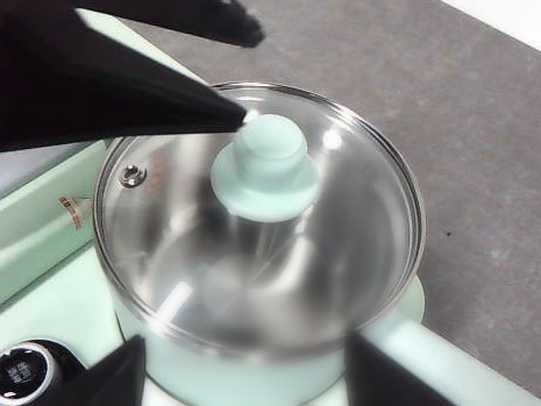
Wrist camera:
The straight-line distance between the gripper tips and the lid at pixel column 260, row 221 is 4.7 inches.
